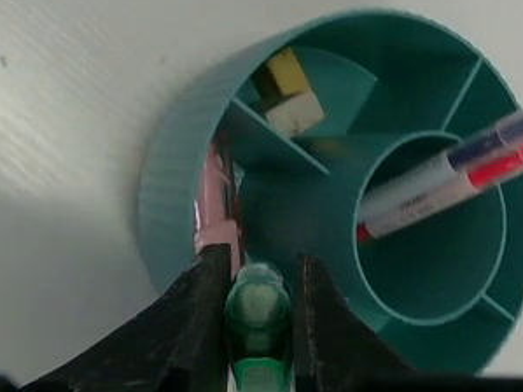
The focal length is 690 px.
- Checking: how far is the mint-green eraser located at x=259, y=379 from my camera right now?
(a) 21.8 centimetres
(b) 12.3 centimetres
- (b) 12.3 centimetres
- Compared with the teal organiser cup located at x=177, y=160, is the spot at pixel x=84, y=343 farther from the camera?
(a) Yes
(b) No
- (a) Yes
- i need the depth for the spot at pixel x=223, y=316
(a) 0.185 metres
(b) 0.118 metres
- (b) 0.118 metres
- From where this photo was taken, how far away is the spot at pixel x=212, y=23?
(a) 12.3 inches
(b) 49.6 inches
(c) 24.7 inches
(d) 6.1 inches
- (a) 12.3 inches
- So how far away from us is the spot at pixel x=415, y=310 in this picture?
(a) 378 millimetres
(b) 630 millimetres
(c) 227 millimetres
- (c) 227 millimetres
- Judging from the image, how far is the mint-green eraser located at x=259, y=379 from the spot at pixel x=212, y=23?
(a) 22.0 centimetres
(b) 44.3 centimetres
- (a) 22.0 centimetres
